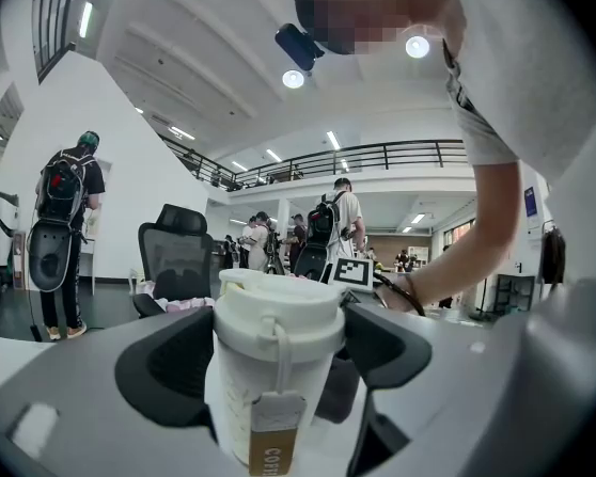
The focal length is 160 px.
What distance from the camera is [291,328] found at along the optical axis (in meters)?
0.06

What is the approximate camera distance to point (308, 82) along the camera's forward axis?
163.3 cm

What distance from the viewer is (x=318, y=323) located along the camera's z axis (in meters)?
0.07

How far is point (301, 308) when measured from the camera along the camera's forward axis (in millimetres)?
64

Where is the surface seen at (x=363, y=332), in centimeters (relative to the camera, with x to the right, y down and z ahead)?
(3.2, 4.5, 6.9)

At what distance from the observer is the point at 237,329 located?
0.204 feet

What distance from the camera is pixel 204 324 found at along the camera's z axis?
0.07 metres

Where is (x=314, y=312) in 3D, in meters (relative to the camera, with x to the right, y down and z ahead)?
(0.007, 0.031, 0.066)

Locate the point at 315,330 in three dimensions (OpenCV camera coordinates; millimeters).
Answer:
(8, 40, 66)

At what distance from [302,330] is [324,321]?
1.0 centimetres

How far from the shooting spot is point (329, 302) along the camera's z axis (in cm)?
6.9

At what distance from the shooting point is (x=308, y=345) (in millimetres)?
63

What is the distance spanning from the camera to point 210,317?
0.231 ft

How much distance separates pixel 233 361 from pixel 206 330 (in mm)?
20
